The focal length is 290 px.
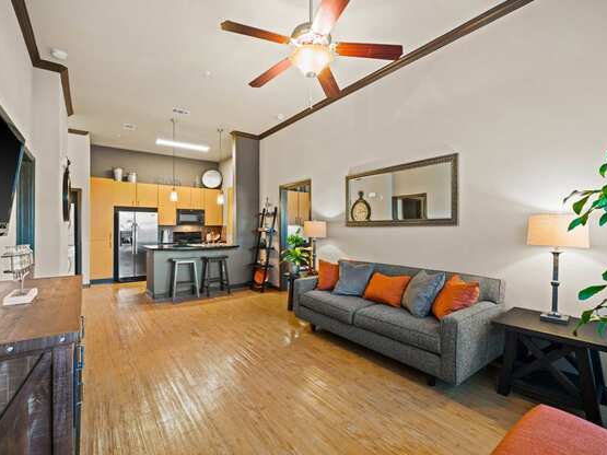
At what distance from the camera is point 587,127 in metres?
2.25

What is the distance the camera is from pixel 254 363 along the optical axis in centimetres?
278

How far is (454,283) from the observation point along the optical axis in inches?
104

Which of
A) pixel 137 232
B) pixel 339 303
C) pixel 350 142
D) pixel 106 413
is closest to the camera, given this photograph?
pixel 106 413

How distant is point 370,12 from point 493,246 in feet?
8.04

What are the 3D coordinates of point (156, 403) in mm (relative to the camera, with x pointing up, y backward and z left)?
(-1297, -2163, 1083)

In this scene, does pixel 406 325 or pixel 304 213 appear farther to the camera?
pixel 304 213

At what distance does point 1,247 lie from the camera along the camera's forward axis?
7.69 ft

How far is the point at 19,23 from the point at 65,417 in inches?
144

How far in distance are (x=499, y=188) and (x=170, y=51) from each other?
377 cm

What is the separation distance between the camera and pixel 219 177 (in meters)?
8.10

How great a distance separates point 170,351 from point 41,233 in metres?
2.20

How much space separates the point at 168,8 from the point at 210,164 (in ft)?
19.5

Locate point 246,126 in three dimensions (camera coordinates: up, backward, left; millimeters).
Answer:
(1995, -5795, 1124)

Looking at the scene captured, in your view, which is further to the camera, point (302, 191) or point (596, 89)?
point (302, 191)

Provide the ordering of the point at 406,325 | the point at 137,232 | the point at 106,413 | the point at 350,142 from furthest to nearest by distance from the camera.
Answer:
1. the point at 137,232
2. the point at 350,142
3. the point at 406,325
4. the point at 106,413

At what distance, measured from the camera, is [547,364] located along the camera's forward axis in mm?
2119

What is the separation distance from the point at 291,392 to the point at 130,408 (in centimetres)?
117

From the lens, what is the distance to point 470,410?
6.92 ft

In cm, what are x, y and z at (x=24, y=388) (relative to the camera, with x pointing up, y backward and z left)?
(-57, -102, 98)

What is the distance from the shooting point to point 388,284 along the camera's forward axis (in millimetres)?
3146

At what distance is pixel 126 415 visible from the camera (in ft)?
6.65

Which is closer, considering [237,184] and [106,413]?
[106,413]
